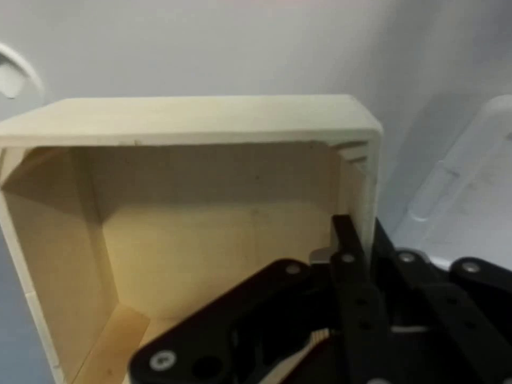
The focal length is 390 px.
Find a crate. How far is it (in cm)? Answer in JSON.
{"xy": [158, 192], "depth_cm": 20.2}
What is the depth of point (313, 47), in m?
0.293
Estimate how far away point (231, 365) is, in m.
0.086
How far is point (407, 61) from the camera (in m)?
0.293
